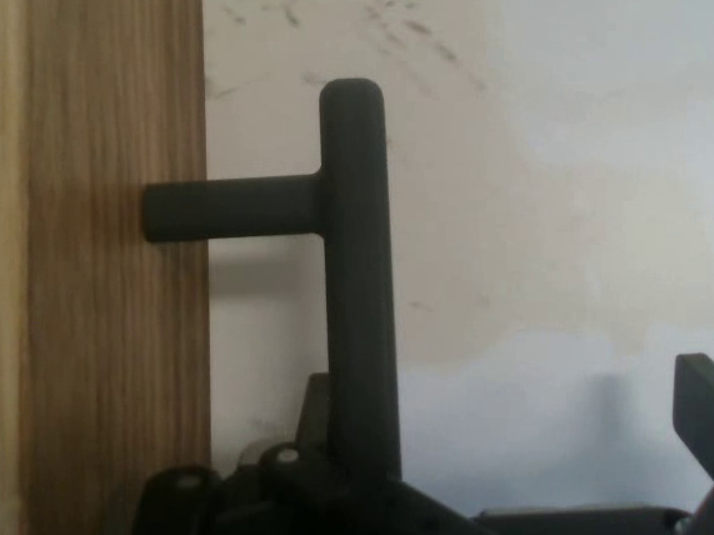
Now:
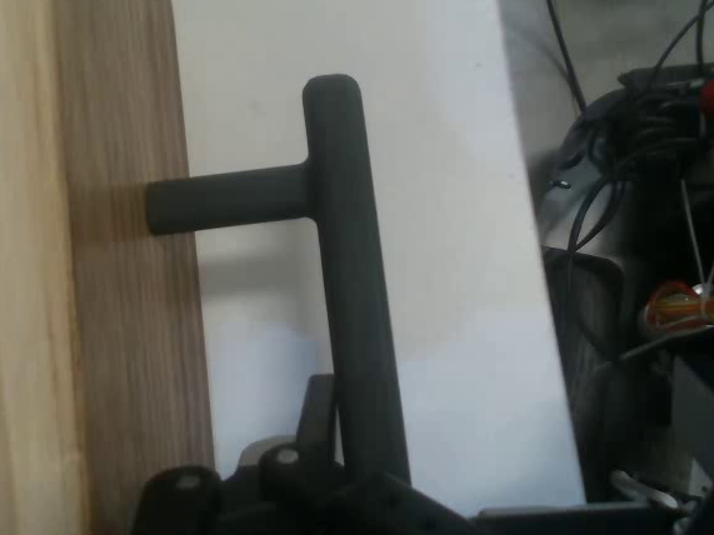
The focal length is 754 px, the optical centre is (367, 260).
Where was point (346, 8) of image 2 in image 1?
out of view
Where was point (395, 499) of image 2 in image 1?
on the gripper
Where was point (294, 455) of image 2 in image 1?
on the gripper
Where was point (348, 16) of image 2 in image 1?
out of view
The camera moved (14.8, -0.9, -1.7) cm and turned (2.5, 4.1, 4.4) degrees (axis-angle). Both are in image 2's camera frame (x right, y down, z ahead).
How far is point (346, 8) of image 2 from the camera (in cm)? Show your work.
Same point in image 1: out of view, so can't triangulate
Estimated depth ≈ 26.5 cm
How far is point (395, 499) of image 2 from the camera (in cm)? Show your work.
Same point in image 1: it moves with the camera, so can't triangulate
Estimated depth ≈ 10.7 cm
